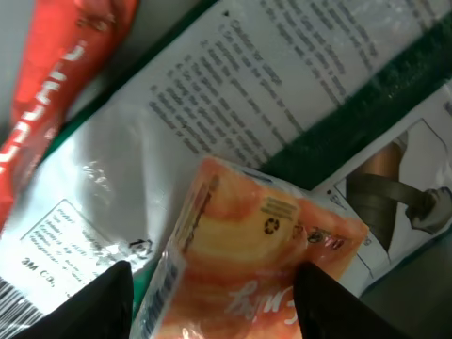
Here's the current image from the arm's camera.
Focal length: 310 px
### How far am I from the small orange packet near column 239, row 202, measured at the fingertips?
Approximately 1.2 inches.

